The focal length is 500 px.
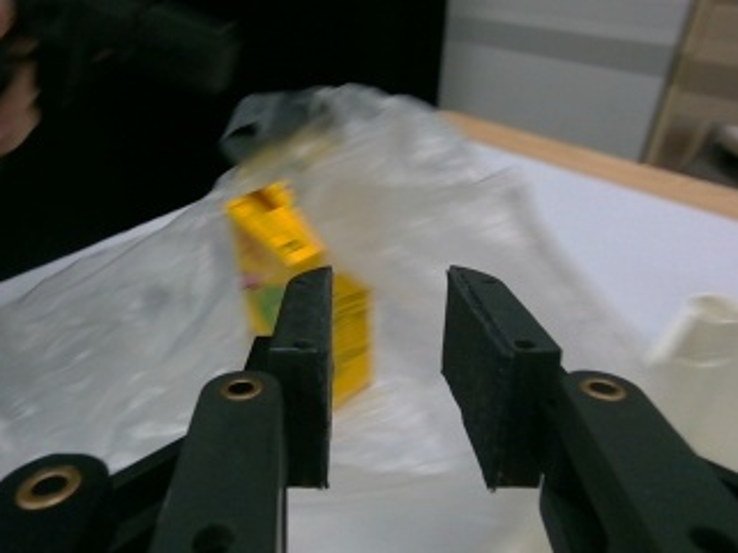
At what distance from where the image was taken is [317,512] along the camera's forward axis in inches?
8.85

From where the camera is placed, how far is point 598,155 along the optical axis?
544 millimetres

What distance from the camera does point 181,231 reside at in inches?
16.13

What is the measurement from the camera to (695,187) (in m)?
0.486

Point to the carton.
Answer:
(291,270)

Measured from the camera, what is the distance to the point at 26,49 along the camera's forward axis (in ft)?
0.689

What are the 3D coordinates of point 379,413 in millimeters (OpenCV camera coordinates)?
(5, 73, 268)

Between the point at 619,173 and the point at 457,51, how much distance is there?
115.6cm

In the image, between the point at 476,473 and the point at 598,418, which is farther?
the point at 476,473

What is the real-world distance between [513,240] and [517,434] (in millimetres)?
330

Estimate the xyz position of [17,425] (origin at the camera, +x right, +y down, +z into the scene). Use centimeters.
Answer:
(-19.2, 8.1, 26.4)

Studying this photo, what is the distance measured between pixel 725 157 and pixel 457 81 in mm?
1000

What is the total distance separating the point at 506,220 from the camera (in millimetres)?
413

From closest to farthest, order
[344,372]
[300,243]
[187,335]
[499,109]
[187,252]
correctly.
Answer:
[300,243] < [344,372] < [187,335] < [187,252] < [499,109]

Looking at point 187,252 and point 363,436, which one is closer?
point 363,436

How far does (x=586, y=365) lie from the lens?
0.289m

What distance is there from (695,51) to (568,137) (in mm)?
357

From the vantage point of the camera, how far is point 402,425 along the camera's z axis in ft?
0.858
